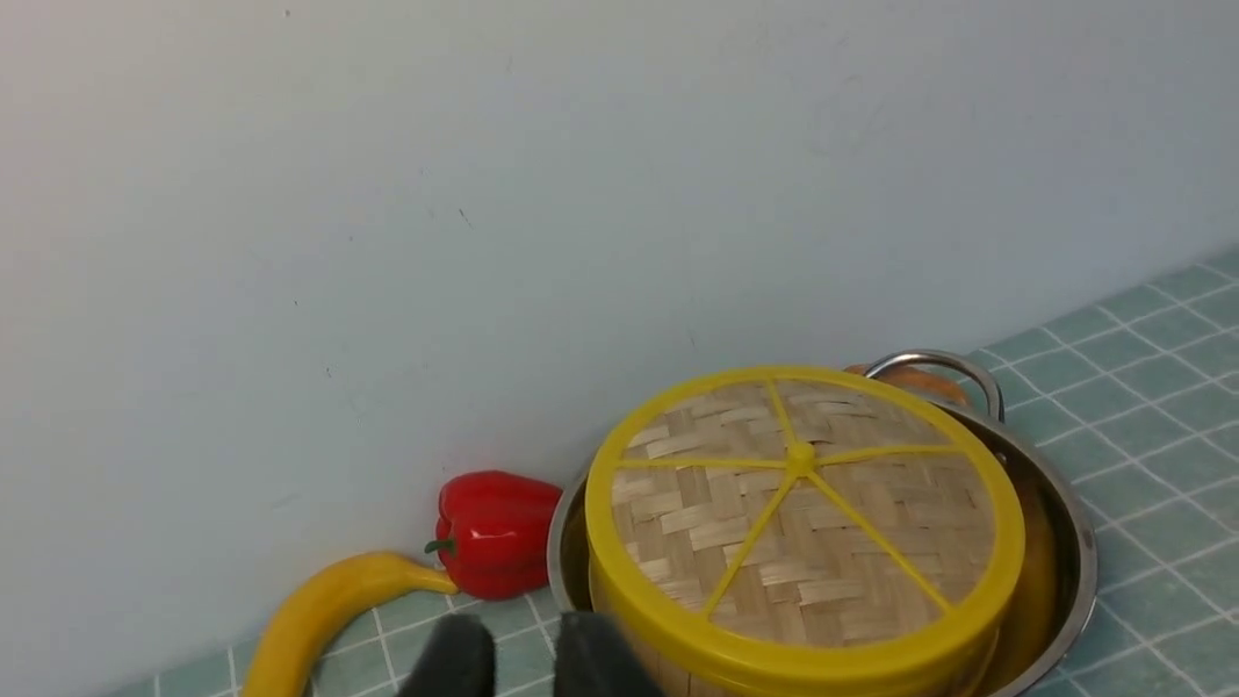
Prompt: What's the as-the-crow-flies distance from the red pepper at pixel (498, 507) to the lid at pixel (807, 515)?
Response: 18.4 cm

